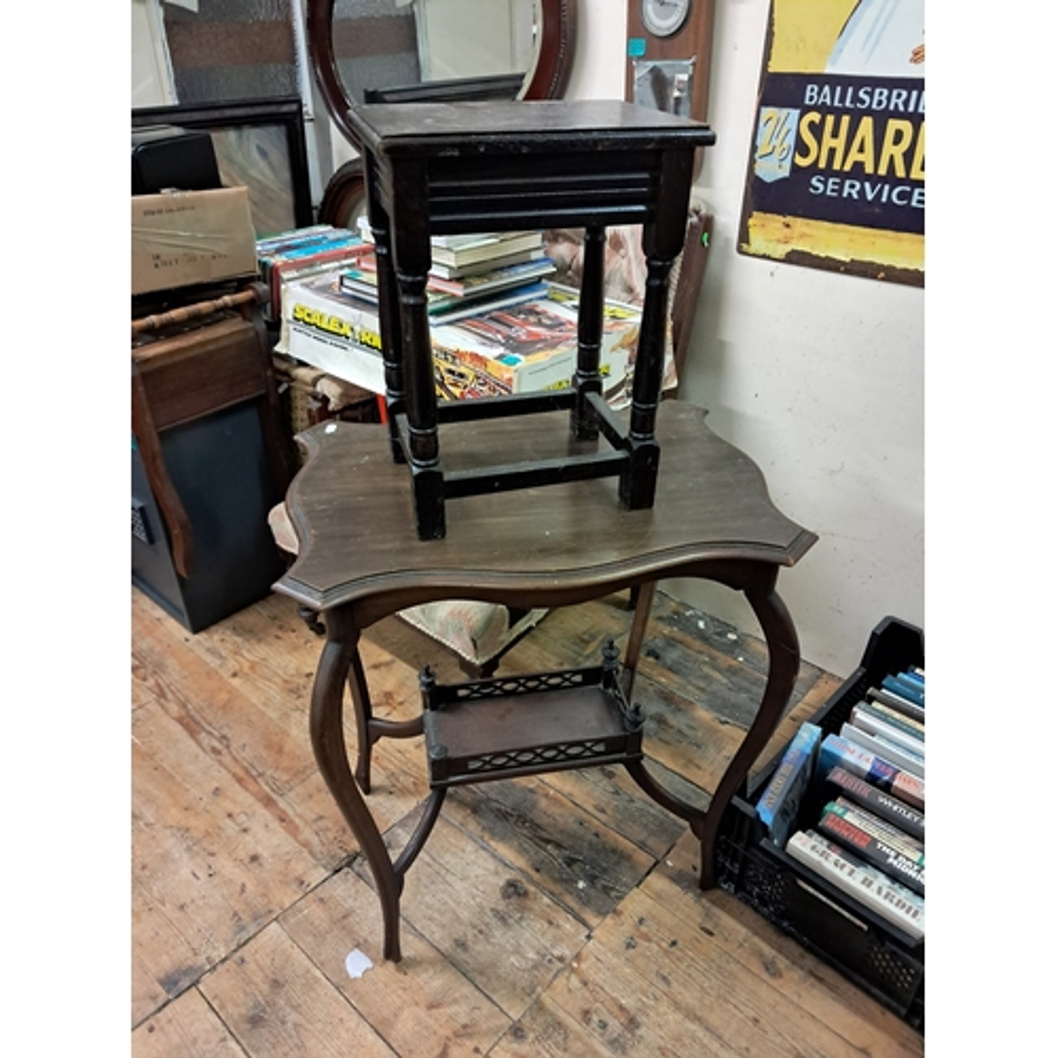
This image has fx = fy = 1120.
how wide would u say the black plastic crate is
Options: 33 cm | 17 cm
33 cm
Next: overall length of the paperback book at (860, 881).
Options: 13 cm | 41 cm | 23 cm
23 cm
how far between the blue book cover at (790, 783) and the paperback book at (860, 881)
Options: 4 cm | 18 cm | 9 cm | 2 cm
18 cm
